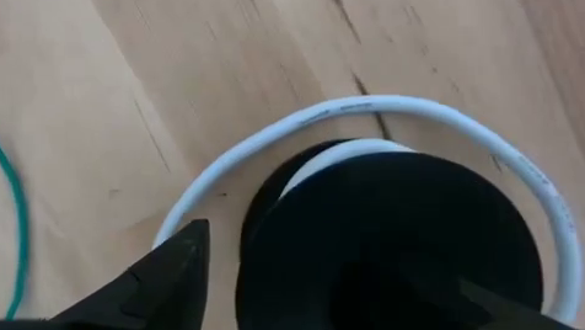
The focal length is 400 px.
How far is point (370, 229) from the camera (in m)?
0.083
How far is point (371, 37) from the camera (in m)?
0.108
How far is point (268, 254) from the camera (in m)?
0.083
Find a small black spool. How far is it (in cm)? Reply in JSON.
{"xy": [391, 205], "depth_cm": 8.2}
